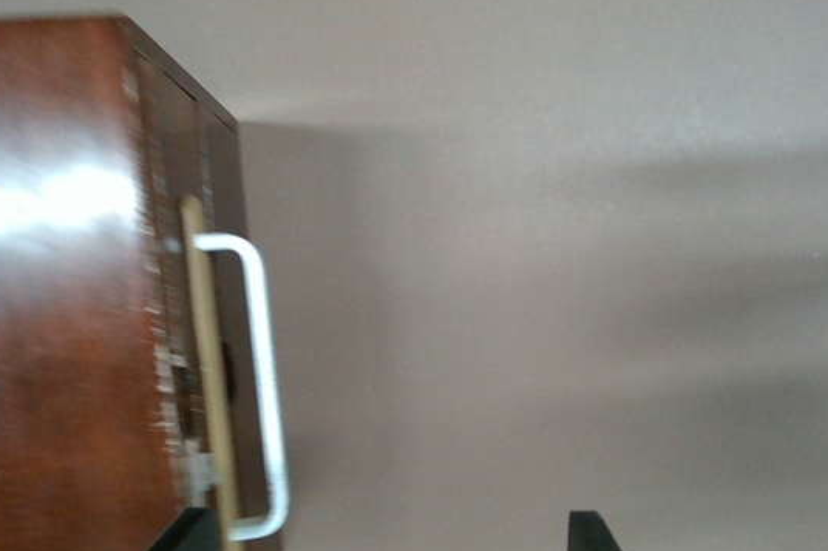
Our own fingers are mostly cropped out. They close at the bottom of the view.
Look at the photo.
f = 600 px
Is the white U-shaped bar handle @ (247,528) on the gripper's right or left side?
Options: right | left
left

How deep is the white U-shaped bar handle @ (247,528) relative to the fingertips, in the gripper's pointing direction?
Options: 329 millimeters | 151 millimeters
151 millimeters

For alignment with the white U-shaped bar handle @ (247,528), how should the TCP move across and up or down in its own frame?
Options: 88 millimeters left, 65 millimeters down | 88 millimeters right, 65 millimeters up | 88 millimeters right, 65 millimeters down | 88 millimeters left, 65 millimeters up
88 millimeters left, 65 millimeters down

